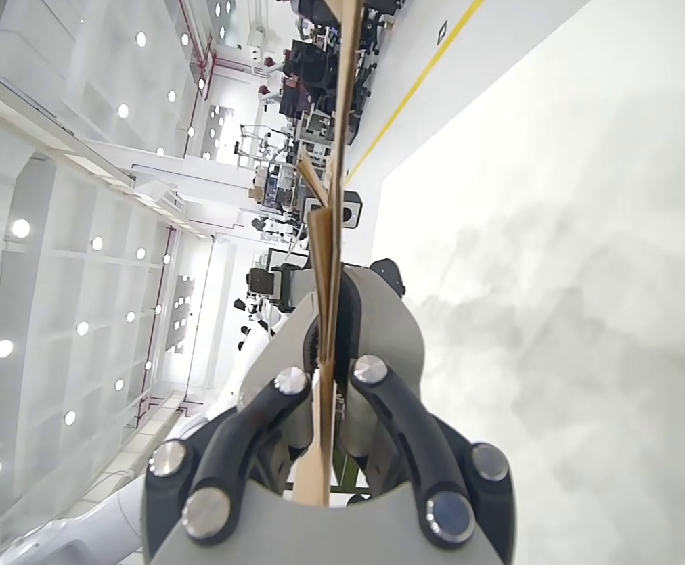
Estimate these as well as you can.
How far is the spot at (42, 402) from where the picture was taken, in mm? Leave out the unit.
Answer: 4395
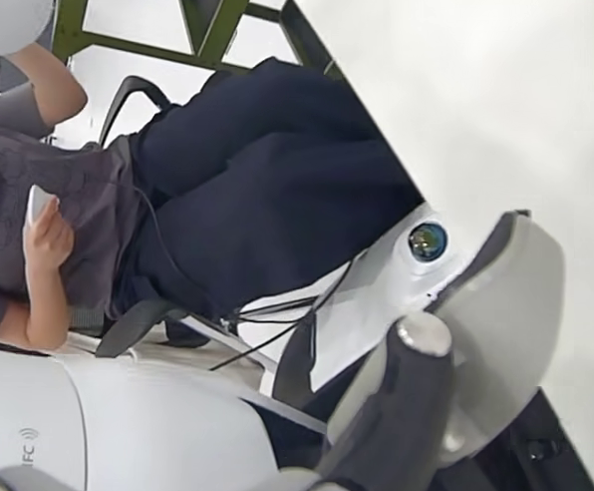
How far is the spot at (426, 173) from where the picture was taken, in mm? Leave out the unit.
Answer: 301
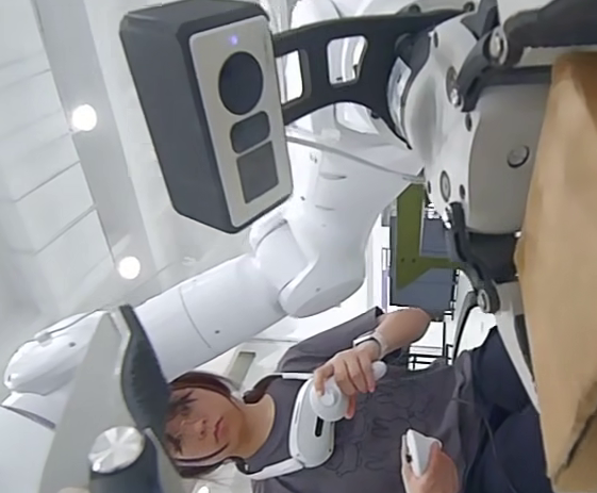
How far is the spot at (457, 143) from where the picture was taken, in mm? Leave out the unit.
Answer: 181
